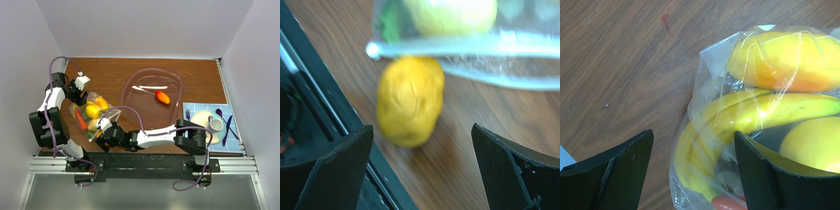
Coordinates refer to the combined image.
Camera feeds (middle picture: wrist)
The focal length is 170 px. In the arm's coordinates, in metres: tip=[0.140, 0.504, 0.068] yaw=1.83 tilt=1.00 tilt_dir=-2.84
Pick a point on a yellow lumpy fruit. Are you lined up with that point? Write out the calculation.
Yellow lumpy fruit: pixel (409, 100)
Where the gripper would land if it went straight down: (421, 128)
Gap right in the picture ≈ -0.010 m
Gap up in the picture ≈ 0.022 m
Picture right, in the arm's axes = (cos(yaw), sin(yaw)) = (cos(1.83), sin(1.83)) = (-0.256, 0.967)
Picture up, in the arm's axes = (-sin(yaw), cos(yaw)) = (-0.967, -0.256)
Move = gap right × picture right + gap up × picture up = -0.010 × (-0.256, 0.967) + 0.022 × (-0.967, -0.256) = (-0.019, -0.015) m
Goal = tip + move = (0.140, 0.504) + (-0.019, -0.015) = (0.121, 0.489) m
Distance to move = √((-0.019)² + (-0.015)²) = 0.024 m
Lined up (within 0.02 m)? 0.024 ≥ 0.02, so no
